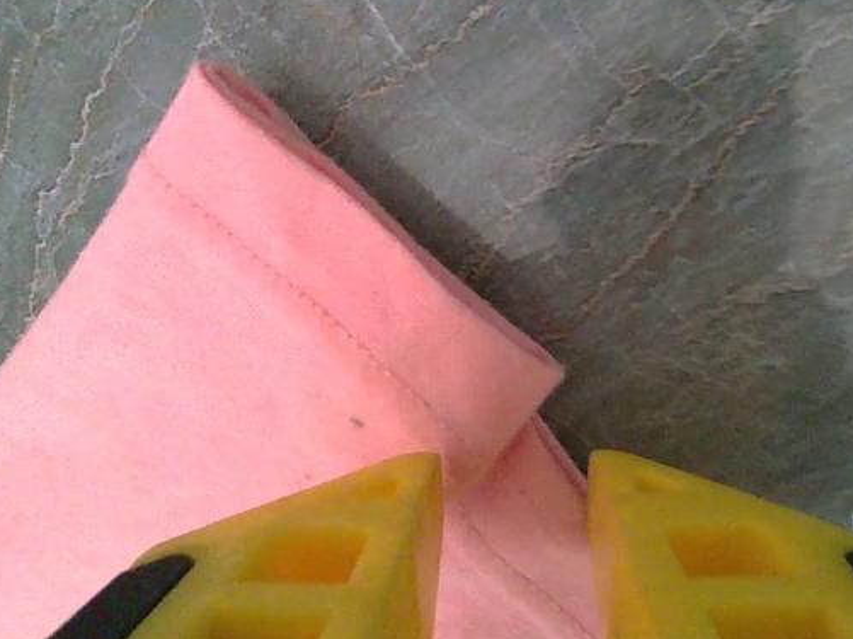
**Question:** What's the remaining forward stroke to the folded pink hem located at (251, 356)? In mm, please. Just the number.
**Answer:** 13

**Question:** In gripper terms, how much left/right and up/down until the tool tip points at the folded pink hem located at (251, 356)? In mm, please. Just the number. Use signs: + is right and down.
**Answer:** -40, -12

